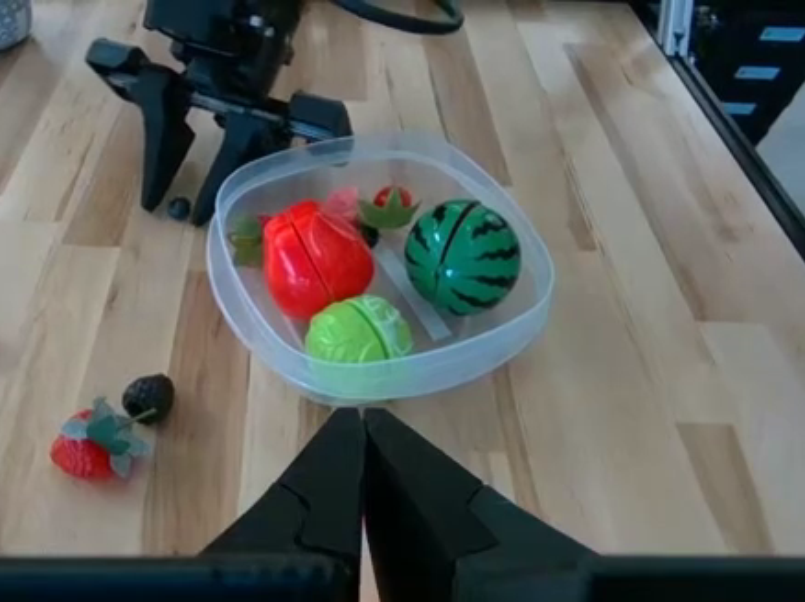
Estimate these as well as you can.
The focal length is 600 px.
**Question:** Using screen coordinates where y increases downward, is the dy needed to move a cursor from the red apple @ (317, 256) to the strawberry @ (92, 446) negative or positive?
**Answer:** positive

**Question:** Taking image rows numbered from the top, is the row of the striped melon minus the row of the blackberry positive or negative?
**Answer:** negative

**Question:** Along the camera's left-right direction, which way would the blackberry have to move to get closer to the red apple @ (317, 256): left or right?
**Answer:** right

**Question:** Suppose the image is cut down the middle and the two halves trade places. Would the blackberry then sit in the left-hand half?
**Answer:** no

**Question:** To stop the striped melon from being pushed sideways into the strawberry @ (92, 446), which side of the striped melon should a stopper go on, right or left, as the camera sees it?
**Answer:** left

**Question:** In the camera image, which way does the gripper travel when it goes straight from the striped melon over to the red apple @ (317, 256): right or left?
**Answer:** left

